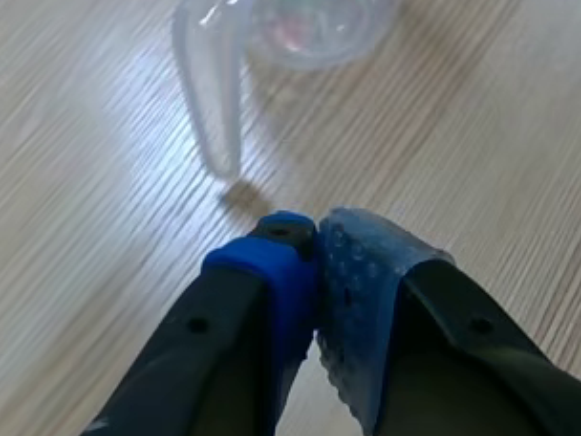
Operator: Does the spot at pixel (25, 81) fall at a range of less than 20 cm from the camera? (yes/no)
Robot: No.
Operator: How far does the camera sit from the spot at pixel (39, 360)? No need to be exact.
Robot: 28 cm.
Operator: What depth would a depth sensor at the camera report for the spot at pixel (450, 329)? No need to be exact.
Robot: 8 cm.
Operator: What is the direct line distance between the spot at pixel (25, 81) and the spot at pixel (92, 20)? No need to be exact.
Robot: 4 cm.
